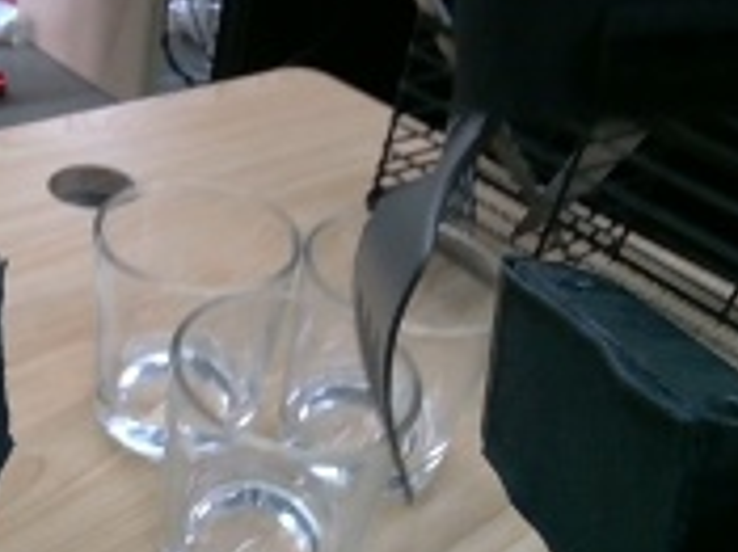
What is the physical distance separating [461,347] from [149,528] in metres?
0.122

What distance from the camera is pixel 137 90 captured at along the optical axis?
2074 millimetres

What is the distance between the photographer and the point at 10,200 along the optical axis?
46.2 cm

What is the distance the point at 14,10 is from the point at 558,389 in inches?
98.90

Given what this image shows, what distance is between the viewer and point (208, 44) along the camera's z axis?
2.301 m

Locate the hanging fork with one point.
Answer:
[402,288]

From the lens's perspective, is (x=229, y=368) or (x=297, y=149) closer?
(x=229, y=368)

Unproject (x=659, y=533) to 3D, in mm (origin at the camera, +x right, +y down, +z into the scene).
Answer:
(22, 20, 78)

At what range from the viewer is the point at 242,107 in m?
0.619

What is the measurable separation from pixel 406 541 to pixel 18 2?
233.4 cm

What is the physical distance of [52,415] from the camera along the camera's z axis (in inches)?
13.44

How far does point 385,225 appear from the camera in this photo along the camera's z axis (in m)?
0.158

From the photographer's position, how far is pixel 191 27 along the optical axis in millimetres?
2255

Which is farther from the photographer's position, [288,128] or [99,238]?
[288,128]

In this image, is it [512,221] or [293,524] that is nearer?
[293,524]

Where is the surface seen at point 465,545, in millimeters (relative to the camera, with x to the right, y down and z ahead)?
(32, 96, 343)

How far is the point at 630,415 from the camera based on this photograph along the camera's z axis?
0.081 m

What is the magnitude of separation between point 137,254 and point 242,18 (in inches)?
53.66
